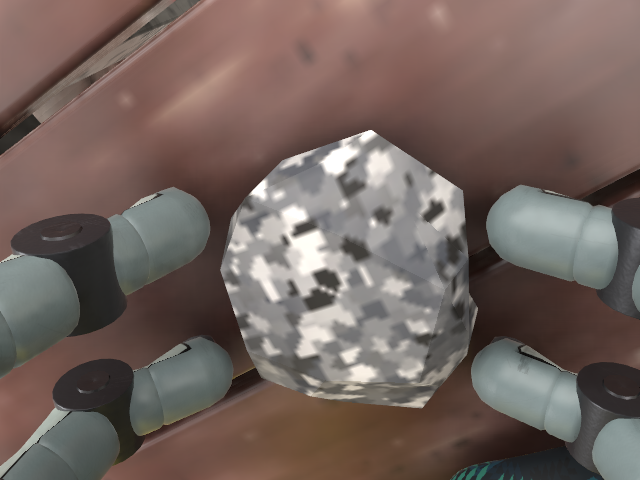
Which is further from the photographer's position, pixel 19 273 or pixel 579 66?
pixel 579 66

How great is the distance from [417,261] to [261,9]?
55 mm

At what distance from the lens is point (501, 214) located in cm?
10.9

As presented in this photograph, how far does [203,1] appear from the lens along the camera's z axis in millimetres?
109

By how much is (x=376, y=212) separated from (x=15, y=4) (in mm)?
79

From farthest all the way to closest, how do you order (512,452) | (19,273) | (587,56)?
1. (512,452)
2. (587,56)
3. (19,273)

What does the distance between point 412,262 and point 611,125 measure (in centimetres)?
4.8

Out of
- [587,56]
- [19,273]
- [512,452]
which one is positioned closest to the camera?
[19,273]

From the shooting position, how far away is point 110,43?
117mm

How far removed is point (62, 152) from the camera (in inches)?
4.87

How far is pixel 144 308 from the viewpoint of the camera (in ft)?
0.462

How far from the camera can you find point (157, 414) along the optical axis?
0.122 m

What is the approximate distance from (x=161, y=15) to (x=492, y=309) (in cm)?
27.0

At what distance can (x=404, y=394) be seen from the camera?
0.134 m

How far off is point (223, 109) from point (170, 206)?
23mm

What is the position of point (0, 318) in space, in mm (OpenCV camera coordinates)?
(-46, 11, 84)

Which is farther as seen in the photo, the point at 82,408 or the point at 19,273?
the point at 82,408

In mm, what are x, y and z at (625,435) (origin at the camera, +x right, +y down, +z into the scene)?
(55, 35, 105)

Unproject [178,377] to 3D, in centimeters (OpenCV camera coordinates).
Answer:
(-3.0, 2.9, 12.5)

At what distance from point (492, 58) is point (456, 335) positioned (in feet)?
0.182

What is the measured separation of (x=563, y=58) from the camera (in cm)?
11.0

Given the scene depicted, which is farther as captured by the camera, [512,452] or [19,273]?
[512,452]

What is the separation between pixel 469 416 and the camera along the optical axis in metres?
0.150
